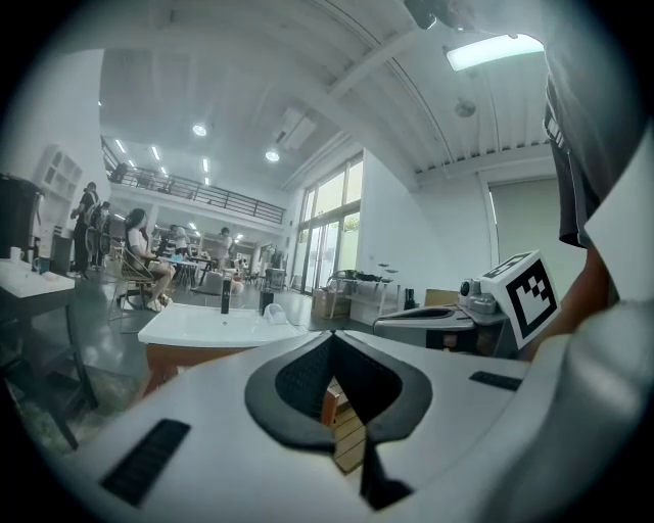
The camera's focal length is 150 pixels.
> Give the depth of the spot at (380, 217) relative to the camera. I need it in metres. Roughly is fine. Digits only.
2.9
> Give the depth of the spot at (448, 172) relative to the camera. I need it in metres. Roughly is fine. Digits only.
1.9
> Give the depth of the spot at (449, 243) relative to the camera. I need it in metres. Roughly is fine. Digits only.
1.9
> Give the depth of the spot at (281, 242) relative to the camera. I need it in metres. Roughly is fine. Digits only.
6.3
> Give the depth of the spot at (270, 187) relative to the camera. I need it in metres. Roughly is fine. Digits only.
6.4
